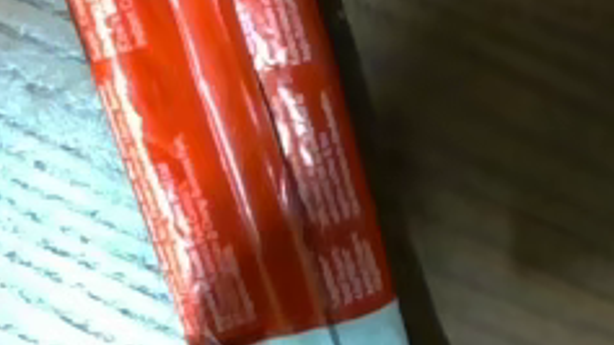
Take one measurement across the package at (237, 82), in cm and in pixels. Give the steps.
Physical size ≈ 2.7 cm
Edge pixels: (113, 126), (326, 52)
Size in pixels = √((326 − 113)² + (126 − 52)²) = 225 px
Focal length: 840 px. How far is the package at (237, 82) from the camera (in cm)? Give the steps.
Depth = focal length × physical size / size in pixels = 840 × 2.7 / 225 = 10.1 cm
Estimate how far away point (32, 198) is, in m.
0.118
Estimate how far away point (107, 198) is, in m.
0.117
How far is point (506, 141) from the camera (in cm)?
11.0
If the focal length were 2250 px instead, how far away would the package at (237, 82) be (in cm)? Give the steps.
Depth = focal length × physical size / size in pixels = 2250 × 2.7 / 225 = 27.0 cm
